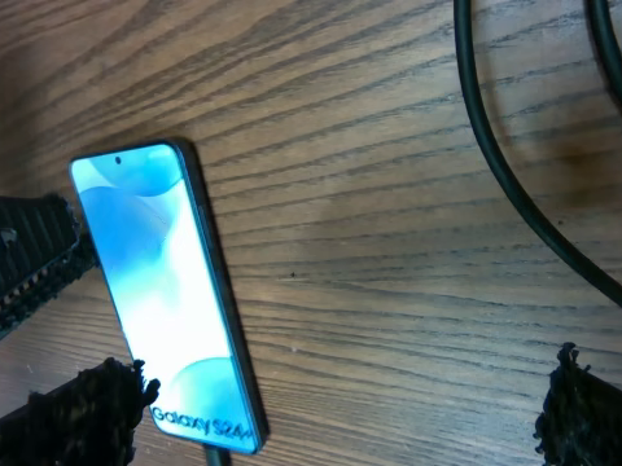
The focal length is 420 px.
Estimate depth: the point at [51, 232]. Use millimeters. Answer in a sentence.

In camera coordinates, the point at [51, 232] has a depth of 214 mm.

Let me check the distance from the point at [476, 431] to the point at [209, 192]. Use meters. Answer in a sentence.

A string stretched from the point at [476, 431] to the point at [209, 192] would measure 0.148 m.

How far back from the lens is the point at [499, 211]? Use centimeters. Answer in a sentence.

The point at [499, 211] has a depth from the camera of 13.2 cm.

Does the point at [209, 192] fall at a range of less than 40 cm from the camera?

Yes.

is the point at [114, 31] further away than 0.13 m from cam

Yes.

